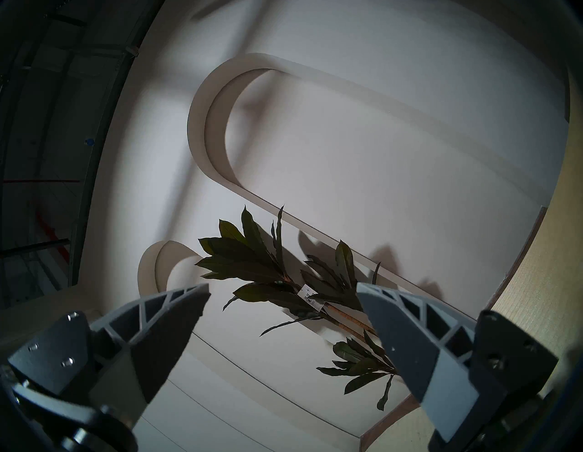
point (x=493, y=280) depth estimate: 1.09 m
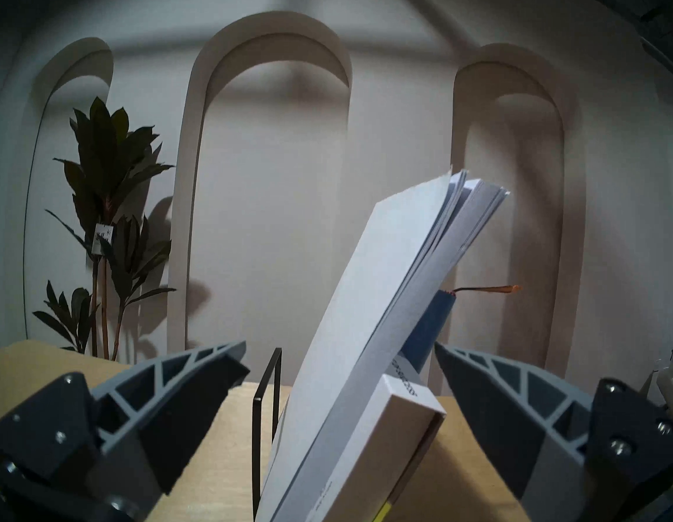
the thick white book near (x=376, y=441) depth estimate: 0.13 m
